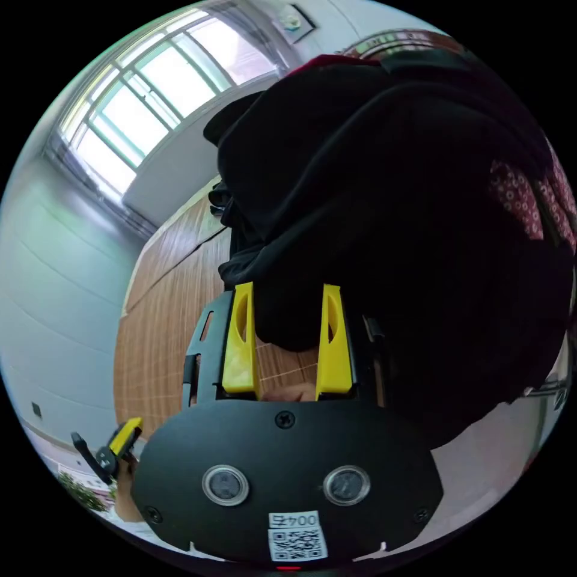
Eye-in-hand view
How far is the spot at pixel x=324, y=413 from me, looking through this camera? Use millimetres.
The camera is 46 millimetres from the spot at pixel x=324, y=413.
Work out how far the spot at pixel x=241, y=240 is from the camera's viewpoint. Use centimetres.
Estimated at 48.7 centimetres.
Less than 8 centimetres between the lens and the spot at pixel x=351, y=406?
Yes
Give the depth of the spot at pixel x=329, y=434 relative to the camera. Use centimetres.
Approximately 4.1 centimetres.
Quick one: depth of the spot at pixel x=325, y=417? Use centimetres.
Around 4.5 centimetres.
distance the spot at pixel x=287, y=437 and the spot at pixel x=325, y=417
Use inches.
Straight line: 0.5 inches.
